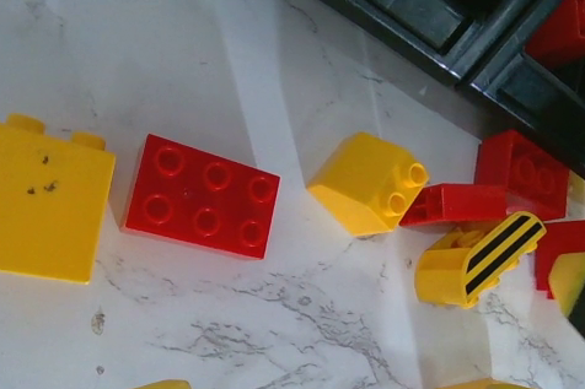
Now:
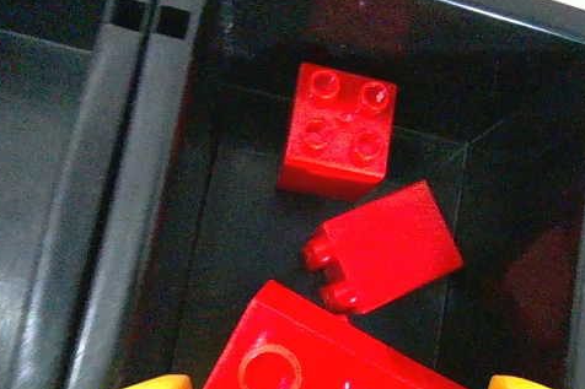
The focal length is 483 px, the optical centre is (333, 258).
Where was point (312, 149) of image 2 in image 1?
out of view
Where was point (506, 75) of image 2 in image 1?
out of view
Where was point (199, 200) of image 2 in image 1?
out of view
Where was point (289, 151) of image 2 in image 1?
out of view
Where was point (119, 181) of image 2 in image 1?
out of view
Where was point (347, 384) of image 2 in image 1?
out of view
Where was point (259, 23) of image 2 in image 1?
out of view
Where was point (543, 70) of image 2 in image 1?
out of view
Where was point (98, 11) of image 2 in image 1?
out of view
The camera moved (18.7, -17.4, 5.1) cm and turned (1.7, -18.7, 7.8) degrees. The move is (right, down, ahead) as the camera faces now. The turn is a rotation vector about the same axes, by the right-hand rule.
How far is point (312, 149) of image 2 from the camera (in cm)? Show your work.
In image 1: out of view, so can't triangulate
Depth: about 14.5 cm
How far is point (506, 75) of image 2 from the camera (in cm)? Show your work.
In image 1: out of view, so can't triangulate
Depth: about 14.5 cm
